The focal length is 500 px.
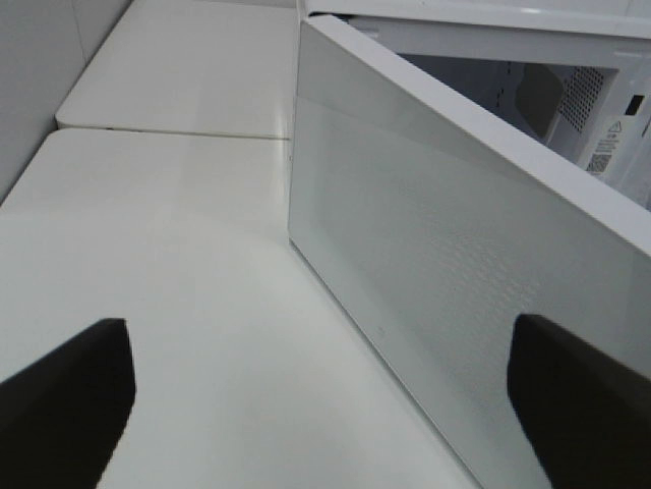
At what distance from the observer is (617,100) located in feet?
1.610

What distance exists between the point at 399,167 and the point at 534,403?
10.30 inches

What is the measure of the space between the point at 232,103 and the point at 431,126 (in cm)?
54.4

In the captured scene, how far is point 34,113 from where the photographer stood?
0.665m

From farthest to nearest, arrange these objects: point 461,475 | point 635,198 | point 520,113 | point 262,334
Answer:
point 520,113 > point 635,198 > point 262,334 > point 461,475

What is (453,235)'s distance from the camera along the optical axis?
1.081 feet

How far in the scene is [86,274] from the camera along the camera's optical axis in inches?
20.15

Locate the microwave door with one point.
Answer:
(427, 275)

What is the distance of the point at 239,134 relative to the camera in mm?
734

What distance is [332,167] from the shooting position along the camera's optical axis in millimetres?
440

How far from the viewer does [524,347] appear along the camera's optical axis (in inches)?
4.45

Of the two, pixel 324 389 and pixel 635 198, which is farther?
pixel 635 198

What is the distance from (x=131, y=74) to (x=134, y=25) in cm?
22.5

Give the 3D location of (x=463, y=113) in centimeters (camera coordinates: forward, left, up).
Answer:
(31.1, -8.6, 6.7)

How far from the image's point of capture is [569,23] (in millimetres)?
452

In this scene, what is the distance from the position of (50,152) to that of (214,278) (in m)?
0.321

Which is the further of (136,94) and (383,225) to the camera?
(136,94)

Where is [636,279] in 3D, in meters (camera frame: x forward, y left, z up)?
(0.233, -0.143, -0.026)
